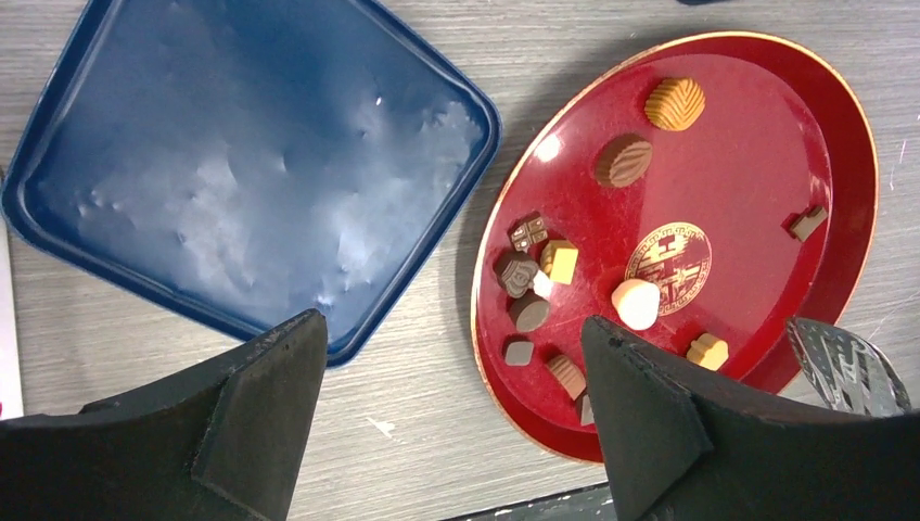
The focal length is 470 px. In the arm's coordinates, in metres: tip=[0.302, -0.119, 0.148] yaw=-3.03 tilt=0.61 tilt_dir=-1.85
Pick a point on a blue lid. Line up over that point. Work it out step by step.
Blue lid: at (254, 157)
Spot straight below the gripper: (394, 224)
Offset right in the picture ≈ -0.071 m
Offset up in the picture ≈ 0.040 m
Picture right, in the arm's axes = (cos(yaw), sin(yaw)) = (cos(-3.03), sin(-3.03)) = (-0.994, -0.111)
Picture up, in the arm's axes = (-sin(yaw), cos(yaw)) = (0.111, -0.994)
Move = offset right * picture right + offset up * picture up = -0.071 * (-0.994, -0.111) + 0.040 * (0.111, -0.994) = (0.075, -0.032) m
New position = tip + move = (0.302, -0.119) + (0.075, -0.032) = (0.377, -0.151) m
Length of the move = sqrt(0.075^2 + (-0.032)^2) = 0.082 m
Already lined up (within 0.02 m)? 0.082 >= 0.02, so no
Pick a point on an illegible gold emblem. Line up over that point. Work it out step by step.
Illegible gold emblem: at (672, 255)
Spot straight below the gripper: (394, 224)
Offset right in the picture ≈ 0.193 m
Offset up in the picture ≈ -0.033 m
Picture right, in the arm's axes = (cos(yaw), sin(yaw)) = (cos(-3.03), sin(-3.03)) = (-0.994, -0.111)
Picture up, in the arm's axes = (-sin(yaw), cos(yaw)) = (0.111, -0.994)
Move = offset right * picture right + offset up * picture up = 0.193 * (-0.994, -0.111) + (-0.033) * (0.111, -0.994) = (-0.196, 0.011) m
New position = tip + move = (0.302, -0.119) + (-0.196, 0.011) = (0.106, -0.108) m
Length of the move = sqrt((-0.196)^2 + 0.011^2) = 0.196 m
Already lined up (within 0.02 m)? 0.196 >= 0.02, so no
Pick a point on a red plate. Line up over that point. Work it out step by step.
Red plate: at (771, 157)
Spot straight below the gripper: (394, 224)
Offset right in the picture ≈ 0.259 m
Offset up in the picture ≈ 0.033 m
Picture right, in the arm's axes = (cos(yaw), sin(yaw)) = (cos(-3.03), sin(-3.03)) = (-0.994, -0.111)
Picture up, in the arm's axes = (-sin(yaw), cos(yaw)) = (0.111, -0.994)
Move = offset right * picture right + offset up * picture up = 0.259 * (-0.994, -0.111) + 0.033 * (0.111, -0.994) = (-0.254, -0.062) m
New position = tip + move = (0.302, -0.119) + (-0.254, -0.062) = (0.048, -0.181) m
Length of the move = sqrt((-0.254)^2 + (-0.062)^2) = 0.261 m
Already lined up (within 0.02 m)? 0.261 >= 0.02, so no
